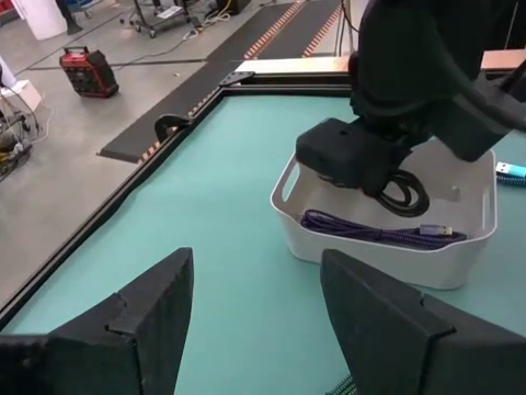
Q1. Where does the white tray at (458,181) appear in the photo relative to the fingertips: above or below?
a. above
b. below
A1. a

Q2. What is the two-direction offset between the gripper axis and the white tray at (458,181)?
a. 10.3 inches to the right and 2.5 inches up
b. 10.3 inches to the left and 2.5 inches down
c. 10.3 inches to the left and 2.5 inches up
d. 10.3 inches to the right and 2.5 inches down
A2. d

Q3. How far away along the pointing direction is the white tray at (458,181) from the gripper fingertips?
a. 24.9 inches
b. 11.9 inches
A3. b

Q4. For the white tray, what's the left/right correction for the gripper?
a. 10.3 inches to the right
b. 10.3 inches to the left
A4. a

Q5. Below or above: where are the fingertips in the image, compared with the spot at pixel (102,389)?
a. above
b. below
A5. a

